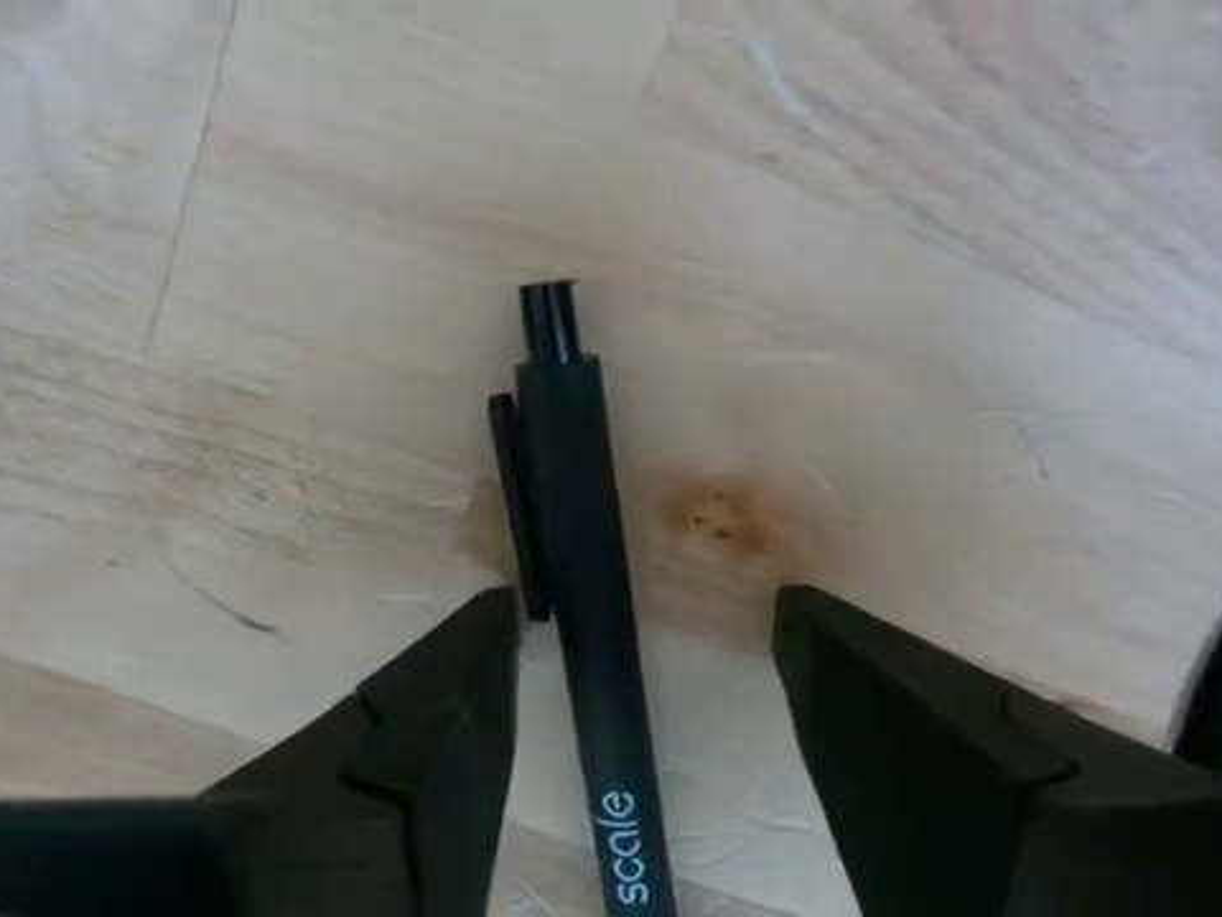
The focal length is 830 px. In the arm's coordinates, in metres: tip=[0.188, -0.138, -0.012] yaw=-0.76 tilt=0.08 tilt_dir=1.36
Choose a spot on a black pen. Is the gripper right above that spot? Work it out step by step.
Black pen: pixel (551, 431)
Spot straight below the gripper: (642, 610)
Gap right in the image ≈ -0.012 m
Gap up in the image ≈ 0.026 m
Image right, in the arm's axes = (cos(yaw), sin(yaw)) = (cos(-0.76), sin(-0.76)) = (0.725, -0.689)
Image up, in the arm's axes = (-sin(yaw), cos(yaw)) = (0.689, 0.725)
Move = gap right × image right + gap up × image up = -0.012 × (0.725, -0.689) + 0.026 × (0.689, 0.725) = (0.009, 0.027) m
Goal = tip + move = (0.188, -0.138) + (0.009, 0.027) = (0.197, -0.111) m
Length of the move = √(0.009² + 0.027²) = 0.028 m
Lined up (within 0.02 m)? 0.028 ≥ 0.02, so no
